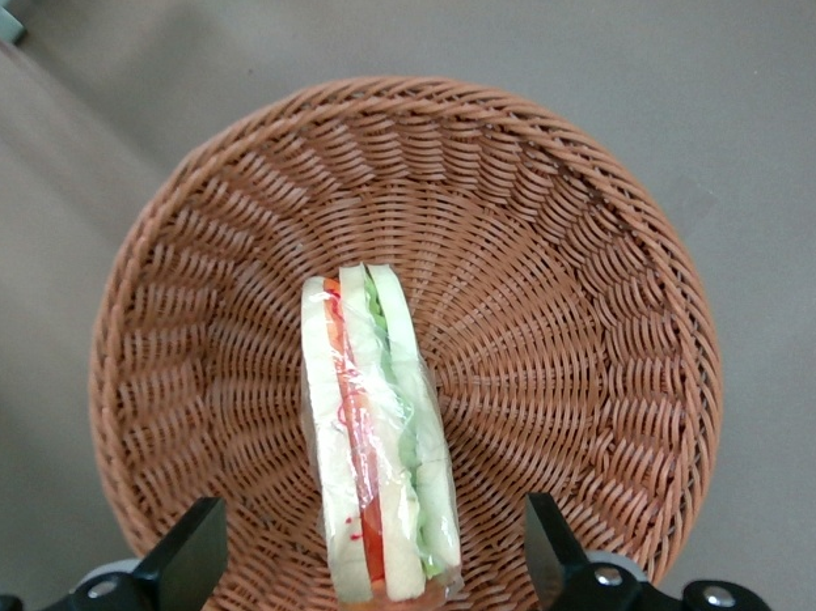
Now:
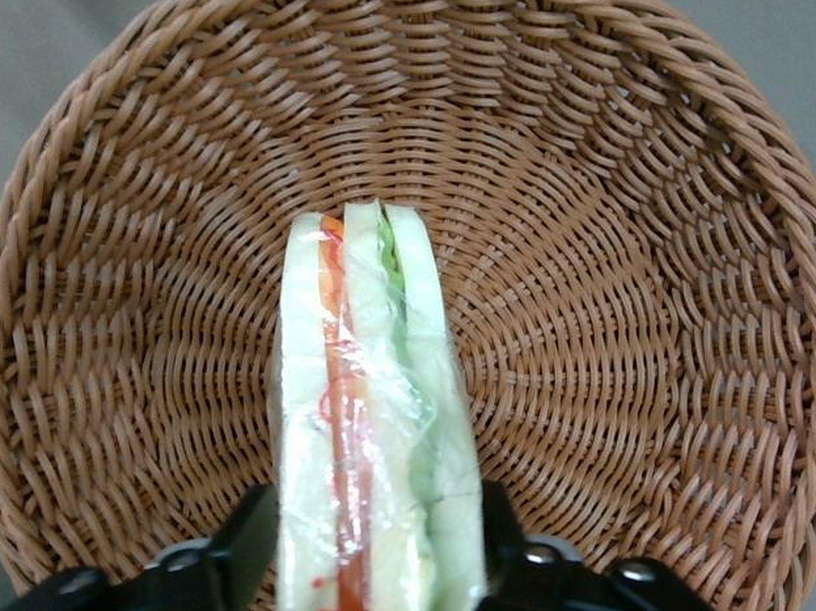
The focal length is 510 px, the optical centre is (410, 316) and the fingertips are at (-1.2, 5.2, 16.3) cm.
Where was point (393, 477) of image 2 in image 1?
[389, 454]
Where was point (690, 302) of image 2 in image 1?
[606, 309]
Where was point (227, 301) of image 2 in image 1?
[261, 346]
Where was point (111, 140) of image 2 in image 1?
[171, 245]
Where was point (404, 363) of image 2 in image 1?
[390, 380]
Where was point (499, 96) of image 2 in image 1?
[444, 172]
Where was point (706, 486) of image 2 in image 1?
[630, 445]
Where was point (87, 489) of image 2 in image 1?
[178, 493]
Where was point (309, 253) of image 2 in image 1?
[318, 309]
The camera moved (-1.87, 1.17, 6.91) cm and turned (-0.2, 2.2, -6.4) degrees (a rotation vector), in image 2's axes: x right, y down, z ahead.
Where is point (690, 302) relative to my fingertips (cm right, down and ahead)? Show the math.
Match in image 1: (606, 309)
Lens distortion: small
With the camera's turn undone = (606, 309) rotated by (0.2, -2.2, 6.4) degrees = (584, 328)
Shift in x = 584 − 690 = -106 px
Pixels from centre = 584 − 410 = 174 px
Depth = (focal length × move right − pixels from centre × move ahead) ÷ shift = (510 × (-1.87) − 174 × 6.91) ÷ (-106) = (-953.7 − 1202.34) ÷ (-106) = -2156.04 ÷ (-106) = 20.3 cm
Right of the camera ≈ 11.3 cm
Down from the camera ≈ -0.5 cm
Offset = (right, down, depth) − fingertips = (11.3, -0.5, 20.3) − (-1.2, 5.2, 16.3) = (12.5, -5.7, 4.0) cm
Is that point where the fingertips would close? no
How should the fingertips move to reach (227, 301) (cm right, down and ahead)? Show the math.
Match in image 1: (261, 346)
Lens distortion: small
With the camera's turn undone = (261, 346) rotated by (0.2, -2.2, 6.4) degrees = (237, 326)
Shift in y = 326 − 301 = 25 px
Pixels from centre = 326 − 316 = 10 px
Depth = (focal length × move down − pixels from centre × move ahead) ÷ shift = (510 × 1.17 − 10 × 6.91) ÷ 25 = (596.7 − 69.1) ÷ 25 = 527.6 ÷ 25 = 21.1 cm
Right of the camera = (x − centre x) × depth ÷ focal length = (227 − 410) × 21.1 ÷ 510 = -7.6 cm
Down from the camera = (y − centre y) × depth ÷ focal length = (301 − 316) × 21.1 ÷ 510 = -0.6 cm
Offset = (right, down, depth) − fingertips = (-7.6, -0.6, 21.1) − (-1.2, 5.2, 16.3) = (-6.4, -5.8, 4.8) cm
Is that point where the fingertips would close? no
